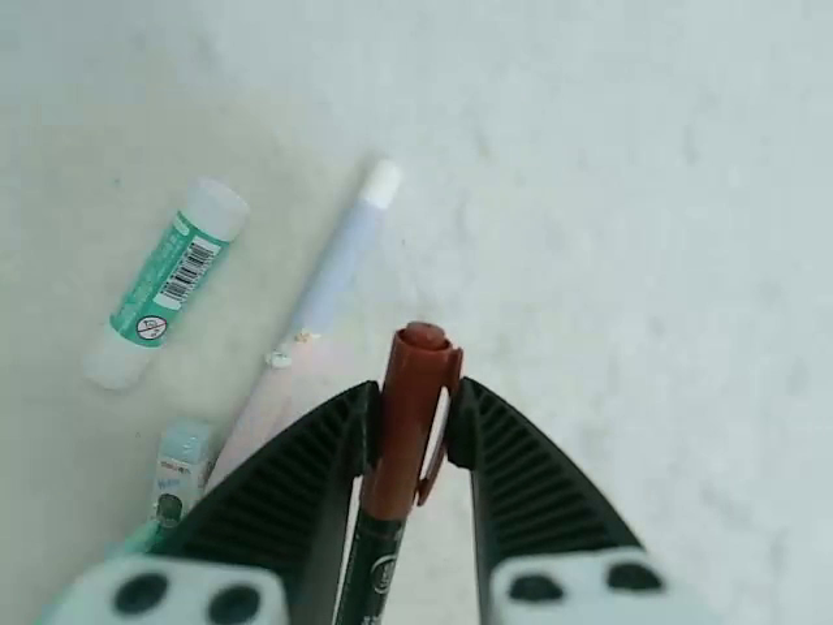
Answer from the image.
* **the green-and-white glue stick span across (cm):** 1.7
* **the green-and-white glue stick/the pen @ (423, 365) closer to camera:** pen
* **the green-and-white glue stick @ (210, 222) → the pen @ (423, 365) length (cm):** 10.2
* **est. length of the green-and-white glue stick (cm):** 8.1
